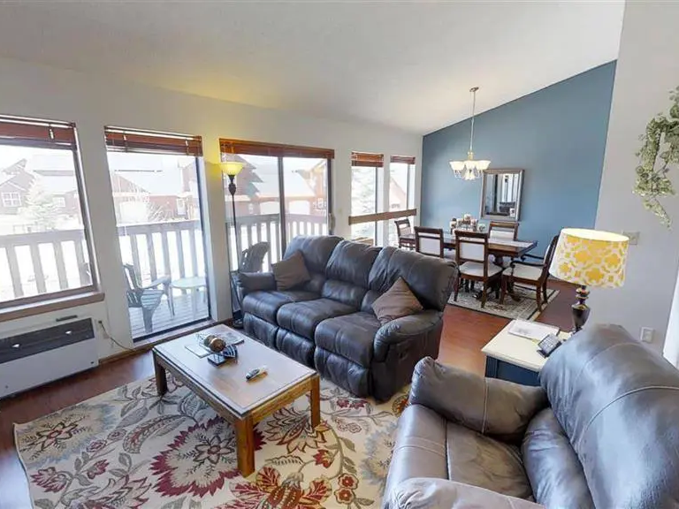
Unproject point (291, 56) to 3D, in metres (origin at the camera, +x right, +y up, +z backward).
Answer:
(-0.39, 1.66, -3.08)

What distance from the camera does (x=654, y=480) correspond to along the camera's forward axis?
83 centimetres

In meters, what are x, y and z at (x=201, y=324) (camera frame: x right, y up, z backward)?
(-1.47, -0.75, -3.97)

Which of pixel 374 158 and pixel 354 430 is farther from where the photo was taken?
pixel 374 158

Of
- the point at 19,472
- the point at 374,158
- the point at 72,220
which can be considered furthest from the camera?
the point at 374,158

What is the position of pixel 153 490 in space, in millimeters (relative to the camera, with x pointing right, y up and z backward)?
(-964, -1229, -1949)

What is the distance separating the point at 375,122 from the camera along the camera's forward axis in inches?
212

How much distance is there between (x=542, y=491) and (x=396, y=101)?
440cm

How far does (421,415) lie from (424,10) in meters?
2.78

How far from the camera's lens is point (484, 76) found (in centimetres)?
435

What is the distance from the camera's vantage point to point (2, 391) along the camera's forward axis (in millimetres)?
2734

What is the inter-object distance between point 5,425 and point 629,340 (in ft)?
11.7

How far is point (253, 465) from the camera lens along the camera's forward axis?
2018 mm

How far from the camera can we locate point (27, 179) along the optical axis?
2.87 m

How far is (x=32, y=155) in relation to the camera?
286cm

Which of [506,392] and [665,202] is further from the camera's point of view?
[665,202]

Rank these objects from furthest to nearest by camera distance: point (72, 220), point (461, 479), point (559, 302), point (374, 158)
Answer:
1. point (374, 158)
2. point (559, 302)
3. point (72, 220)
4. point (461, 479)

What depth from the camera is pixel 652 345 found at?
9.03 feet

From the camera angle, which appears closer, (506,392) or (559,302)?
(506,392)

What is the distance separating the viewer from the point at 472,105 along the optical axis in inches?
215

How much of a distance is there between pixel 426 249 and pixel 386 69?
224 centimetres

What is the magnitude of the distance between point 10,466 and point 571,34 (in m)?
5.62

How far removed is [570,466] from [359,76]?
3.58m
